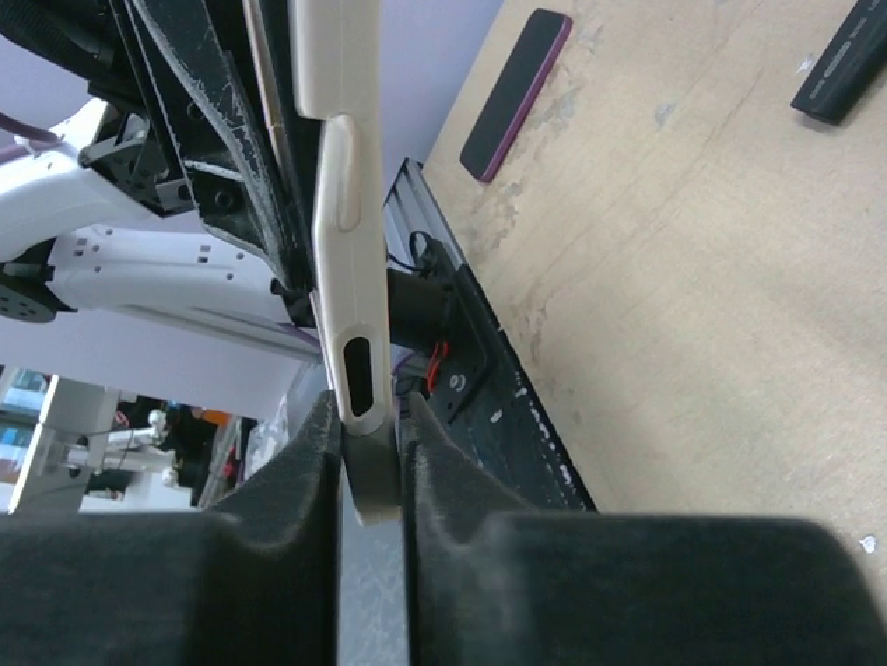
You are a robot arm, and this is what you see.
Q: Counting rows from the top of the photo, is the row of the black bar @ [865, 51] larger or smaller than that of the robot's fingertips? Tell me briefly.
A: The row number is smaller for the black bar @ [865, 51].
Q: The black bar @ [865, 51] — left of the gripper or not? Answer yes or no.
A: no
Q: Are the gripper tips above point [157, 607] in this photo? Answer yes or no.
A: Yes.
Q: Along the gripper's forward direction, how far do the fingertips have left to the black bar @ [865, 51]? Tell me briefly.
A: Something like 15.9cm.
